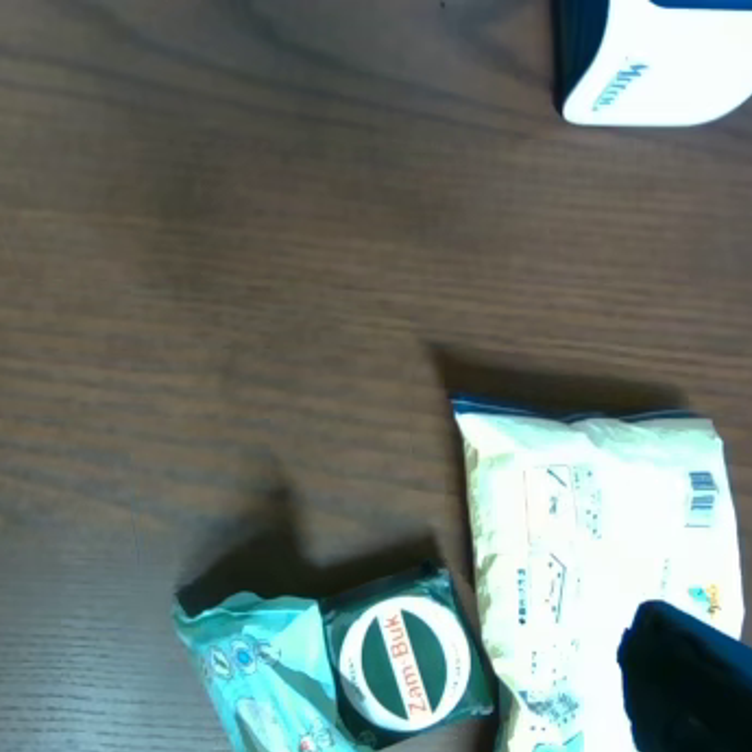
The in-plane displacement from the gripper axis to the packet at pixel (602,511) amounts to 5.0 inches right and 3.6 inches down.
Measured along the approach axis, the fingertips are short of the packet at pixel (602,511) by 6.2 inches.
